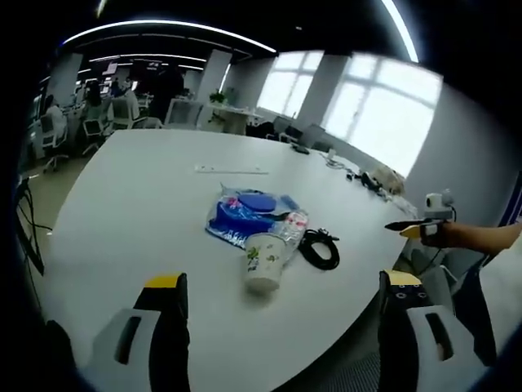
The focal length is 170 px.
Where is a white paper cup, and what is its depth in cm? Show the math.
Position in the image: (263, 247)
Edges: (247, 262), (283, 262)
Size in the image = 283 - 247 = 36 px
Physical size: about 5.6 cm
Distance = focal length * physical size / size in the image = 170 * 5.6 / 36 = 26.4 cm
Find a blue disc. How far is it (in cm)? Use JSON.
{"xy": [262, 203], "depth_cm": 46.6}
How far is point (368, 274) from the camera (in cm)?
37.0
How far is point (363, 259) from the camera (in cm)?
42.1
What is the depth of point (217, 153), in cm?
71.4
